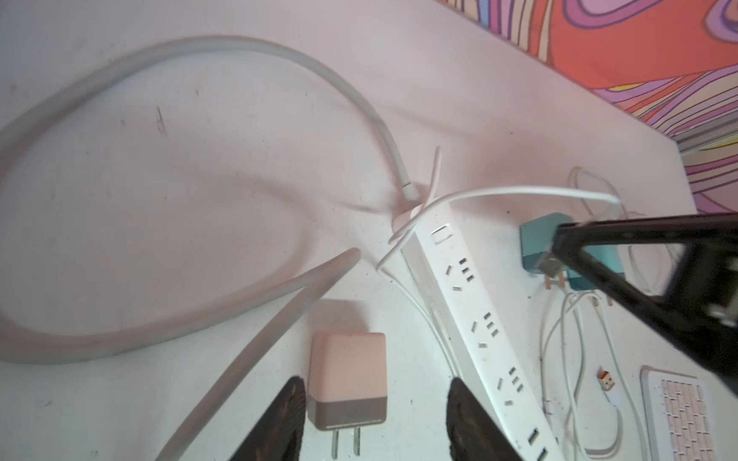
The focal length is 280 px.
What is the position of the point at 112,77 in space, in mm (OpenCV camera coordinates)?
(-142, -79, 159)

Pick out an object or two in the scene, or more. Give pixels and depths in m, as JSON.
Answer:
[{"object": "pink charger", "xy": [346, 375], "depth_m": 0.152}]

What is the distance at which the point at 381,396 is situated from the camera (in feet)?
0.51

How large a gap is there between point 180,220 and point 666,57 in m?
0.65

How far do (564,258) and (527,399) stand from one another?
0.10m

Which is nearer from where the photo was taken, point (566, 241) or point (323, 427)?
point (323, 427)

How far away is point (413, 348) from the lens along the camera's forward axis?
0.659 ft

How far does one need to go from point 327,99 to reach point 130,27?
4.74 inches

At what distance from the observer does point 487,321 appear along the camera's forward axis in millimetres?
203

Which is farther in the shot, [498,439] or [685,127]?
[685,127]

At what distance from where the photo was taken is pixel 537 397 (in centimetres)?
24.0

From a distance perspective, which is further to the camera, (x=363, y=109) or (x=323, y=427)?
(x=363, y=109)

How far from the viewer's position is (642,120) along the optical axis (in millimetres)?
544

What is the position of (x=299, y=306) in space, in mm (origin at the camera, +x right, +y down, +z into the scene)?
(-42, 44, 174)

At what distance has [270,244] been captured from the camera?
0.17 metres

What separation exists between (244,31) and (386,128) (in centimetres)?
12.0

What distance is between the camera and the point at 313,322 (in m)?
0.18

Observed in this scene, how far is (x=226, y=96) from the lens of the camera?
0.18 meters
